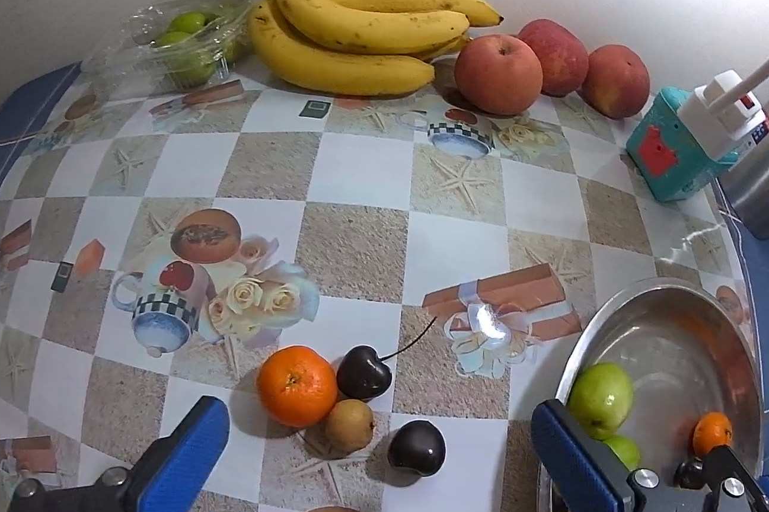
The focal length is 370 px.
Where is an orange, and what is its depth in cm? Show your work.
Position in the image: (296, 381)
Edges: (268, 357), (326, 415)
Size in the image = √((326 − 268)² + (415 − 357)²) = 82 px
Actual size ≈ 3.9 cm
Distance = focal length × actual size ÷ size in the image = 370 × 3.9 ÷ 82 = 17.6 cm
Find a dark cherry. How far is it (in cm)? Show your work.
Position in the image: (365, 376)
Edges: (345, 355), (378, 396)
Size in the image = √((378 − 345)² + (396 − 355)²) = 53 px
Actual size ≈ 2.6 cm
Distance = focal length × actual size ÷ size in the image = 370 × 2.6 ÷ 53 = 18.2 cm
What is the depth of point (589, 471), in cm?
7.1
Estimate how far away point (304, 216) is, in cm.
22.7
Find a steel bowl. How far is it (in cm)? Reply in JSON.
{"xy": [678, 357], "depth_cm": 20.3}
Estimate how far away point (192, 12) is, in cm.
28.1
